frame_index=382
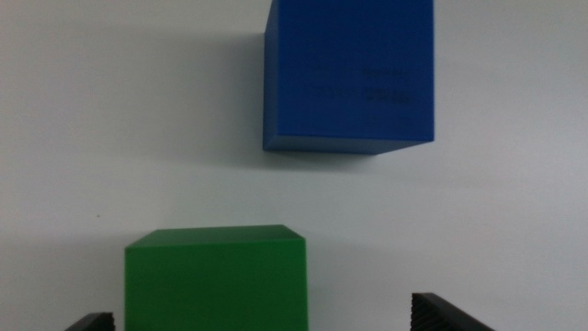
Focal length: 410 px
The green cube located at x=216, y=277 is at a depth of 112 millimeters.
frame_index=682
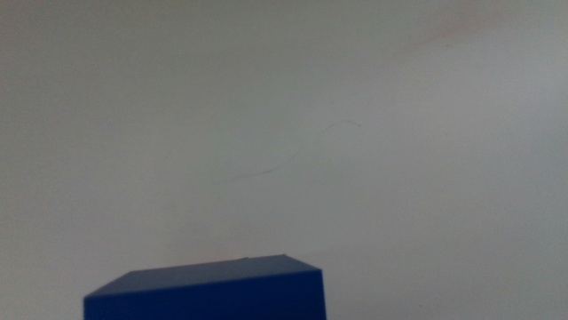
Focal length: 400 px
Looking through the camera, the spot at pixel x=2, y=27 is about 270 millimeters away.
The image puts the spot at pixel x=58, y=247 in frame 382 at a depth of 163 millimeters.
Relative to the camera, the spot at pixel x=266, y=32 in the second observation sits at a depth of 265 millimeters.
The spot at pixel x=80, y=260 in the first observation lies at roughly 164 millimeters from the camera.
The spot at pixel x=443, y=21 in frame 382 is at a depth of 169 millimeters.
